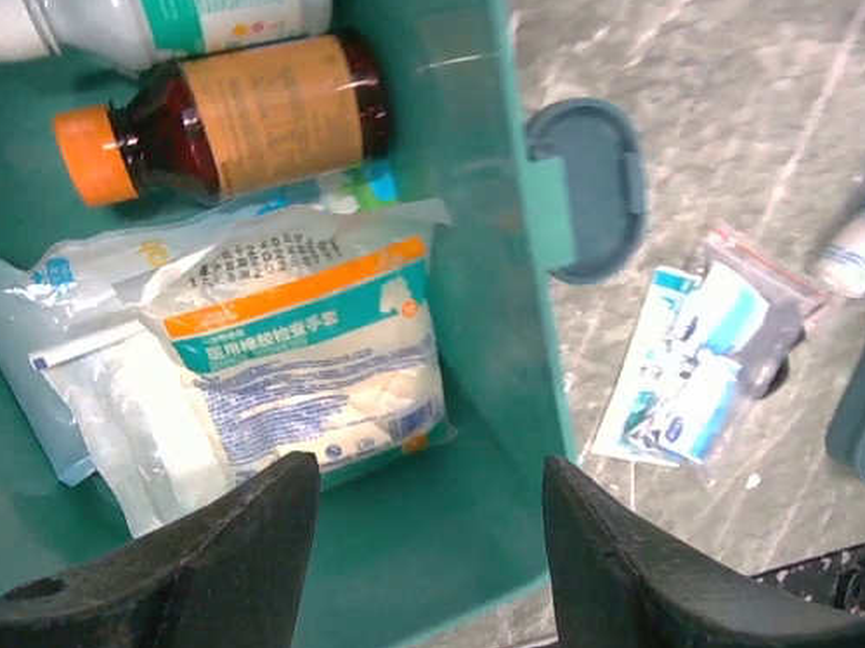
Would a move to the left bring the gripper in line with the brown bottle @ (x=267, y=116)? Yes.
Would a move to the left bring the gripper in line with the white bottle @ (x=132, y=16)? Yes.
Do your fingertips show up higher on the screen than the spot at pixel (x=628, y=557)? Yes.
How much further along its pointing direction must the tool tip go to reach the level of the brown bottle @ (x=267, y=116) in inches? 4.5 inches forward.
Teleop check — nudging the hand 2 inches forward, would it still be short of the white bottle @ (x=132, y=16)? Yes.
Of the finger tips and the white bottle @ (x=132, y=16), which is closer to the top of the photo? The white bottle @ (x=132, y=16).
